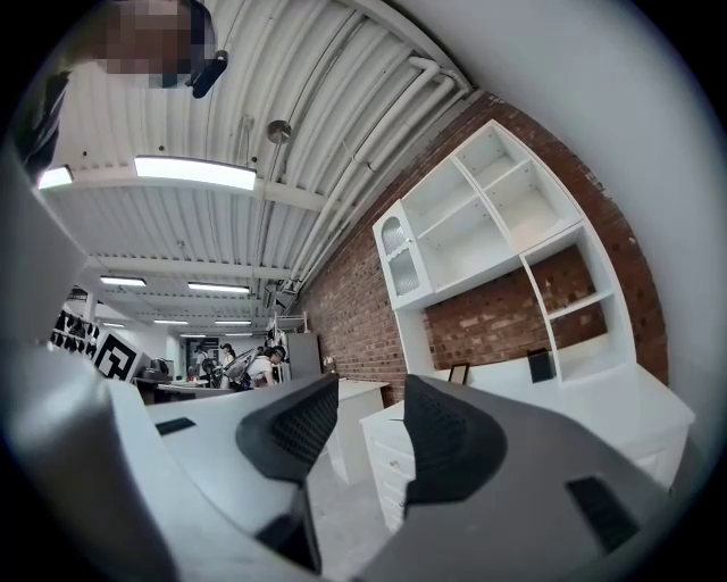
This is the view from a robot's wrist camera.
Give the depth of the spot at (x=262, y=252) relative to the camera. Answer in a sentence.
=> The spot at (x=262, y=252) sits about 267.6 cm away.
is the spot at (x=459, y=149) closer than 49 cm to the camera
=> no
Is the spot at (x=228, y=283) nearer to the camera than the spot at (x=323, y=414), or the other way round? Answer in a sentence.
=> The closer one is the spot at (x=323, y=414).
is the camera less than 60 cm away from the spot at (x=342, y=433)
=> no
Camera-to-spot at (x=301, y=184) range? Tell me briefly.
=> Around 171.3 cm.
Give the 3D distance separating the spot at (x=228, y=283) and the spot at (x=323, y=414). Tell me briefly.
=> Straight line: 431.1 cm.
